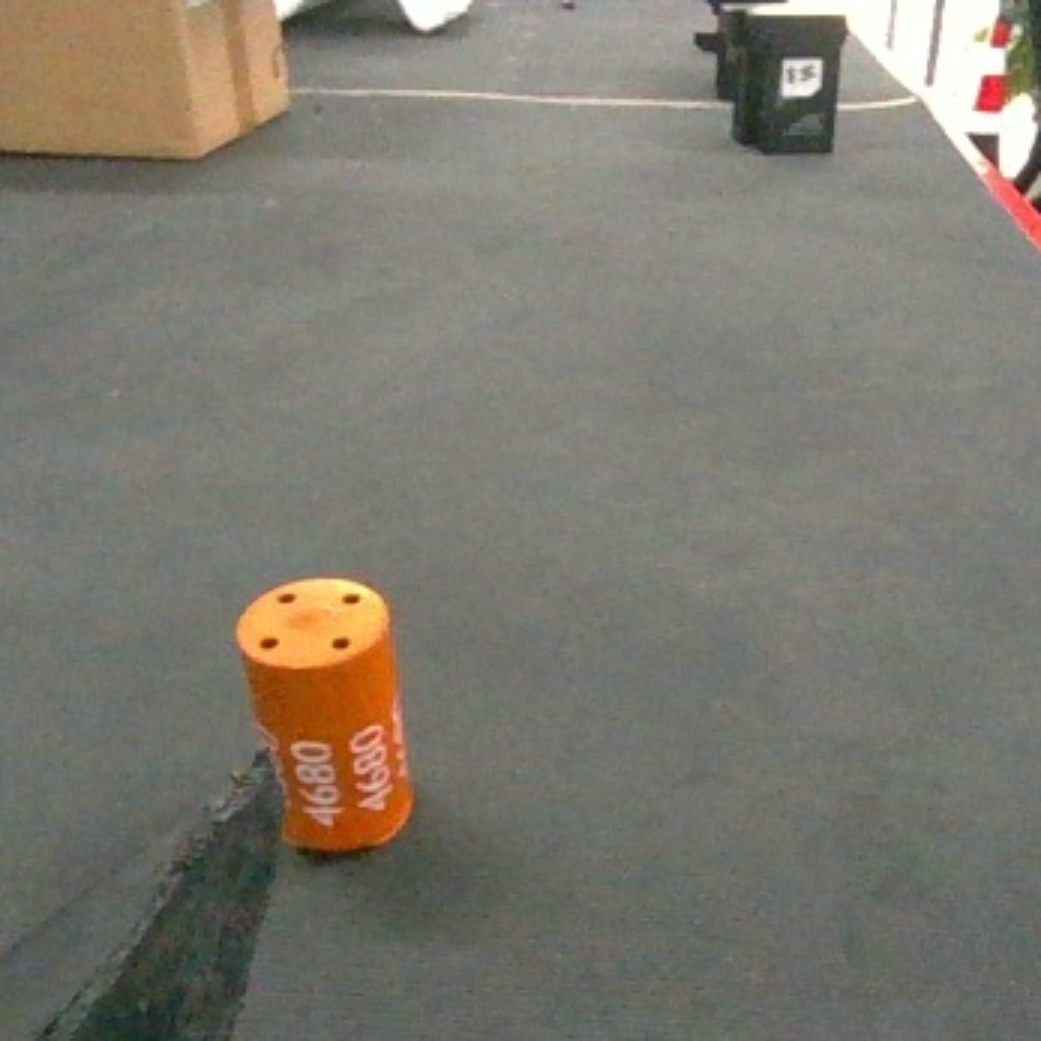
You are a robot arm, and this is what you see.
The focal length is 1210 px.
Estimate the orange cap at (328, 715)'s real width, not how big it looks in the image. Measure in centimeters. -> About 4.2 centimeters.
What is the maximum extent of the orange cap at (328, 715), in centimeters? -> About 8.6 centimeters.
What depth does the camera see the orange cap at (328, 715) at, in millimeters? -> About 351 millimeters.
